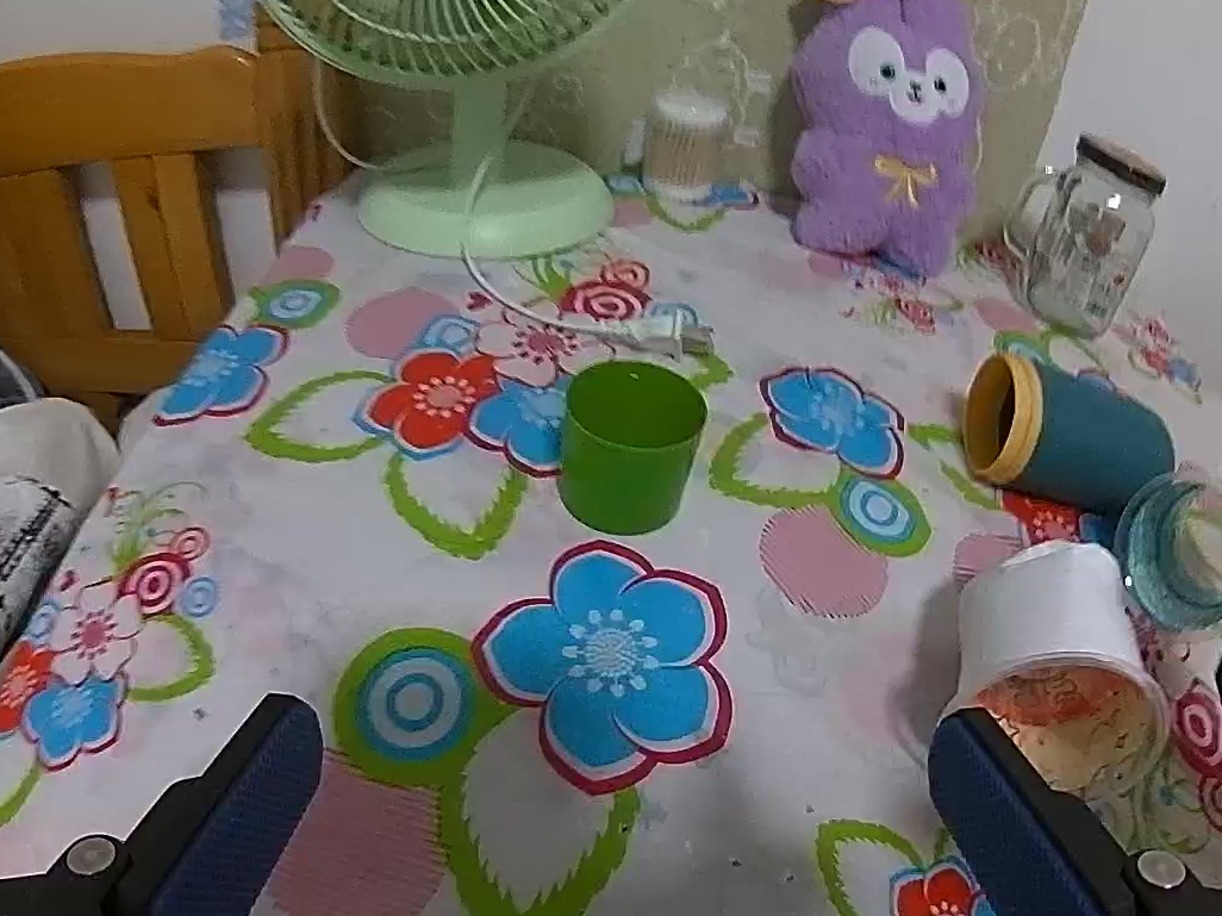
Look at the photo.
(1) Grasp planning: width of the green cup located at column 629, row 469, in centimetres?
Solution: Looks like 4.7 centimetres.
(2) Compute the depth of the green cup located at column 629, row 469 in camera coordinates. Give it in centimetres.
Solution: Depth: 25.5 centimetres.
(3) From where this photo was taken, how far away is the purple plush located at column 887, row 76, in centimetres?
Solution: Somewhere near 41.0 centimetres.
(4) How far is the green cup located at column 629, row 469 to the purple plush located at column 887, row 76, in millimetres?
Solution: Roughly 358 millimetres.
